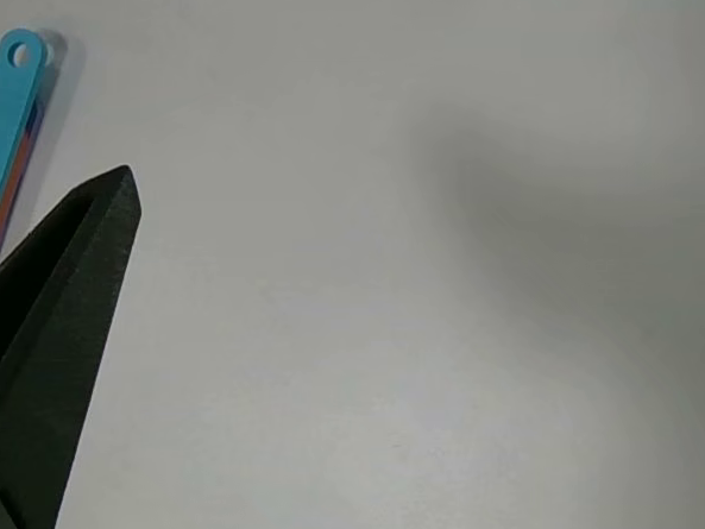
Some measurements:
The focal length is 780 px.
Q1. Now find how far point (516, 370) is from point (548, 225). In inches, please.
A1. 1.8 inches

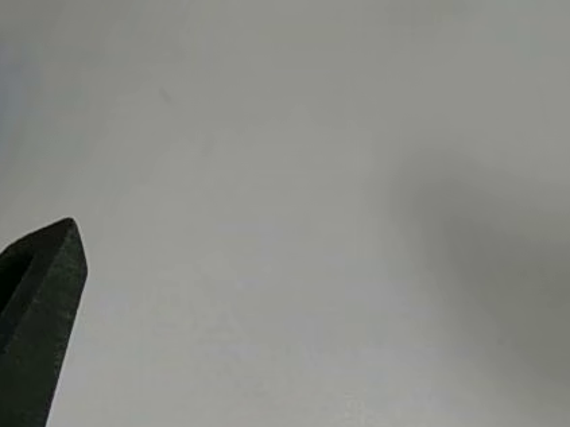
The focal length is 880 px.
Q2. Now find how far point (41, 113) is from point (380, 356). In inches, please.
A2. 5.4 inches

